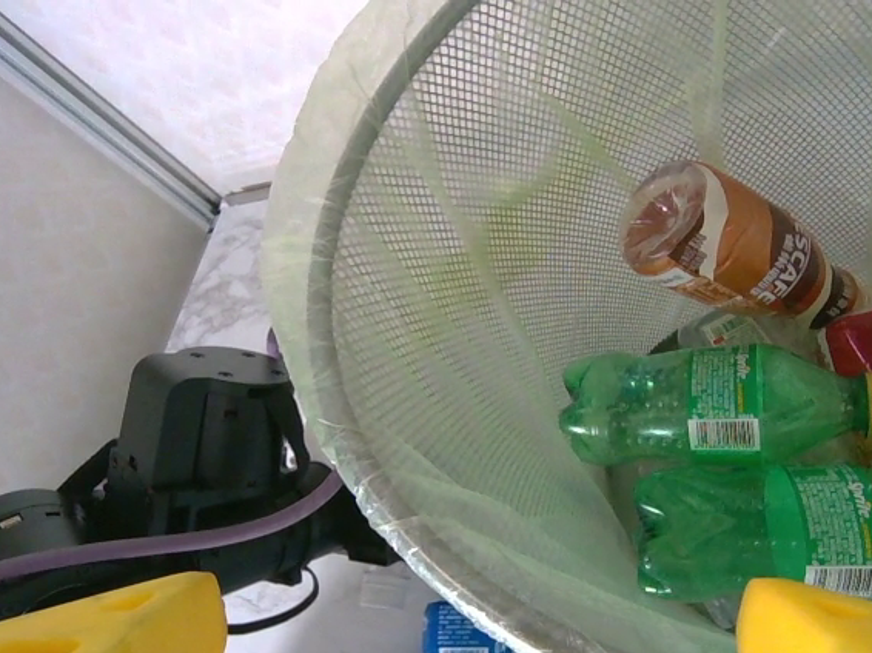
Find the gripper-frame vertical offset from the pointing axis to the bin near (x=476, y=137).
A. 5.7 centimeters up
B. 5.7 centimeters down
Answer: A
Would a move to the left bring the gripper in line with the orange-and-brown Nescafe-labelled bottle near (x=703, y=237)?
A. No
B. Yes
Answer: A
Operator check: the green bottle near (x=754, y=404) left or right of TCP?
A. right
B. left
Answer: A
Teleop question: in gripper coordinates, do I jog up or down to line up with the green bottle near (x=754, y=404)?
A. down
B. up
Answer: A
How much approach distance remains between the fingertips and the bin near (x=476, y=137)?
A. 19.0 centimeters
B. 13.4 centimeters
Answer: A
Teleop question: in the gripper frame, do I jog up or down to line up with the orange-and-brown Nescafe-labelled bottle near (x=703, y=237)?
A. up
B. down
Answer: A
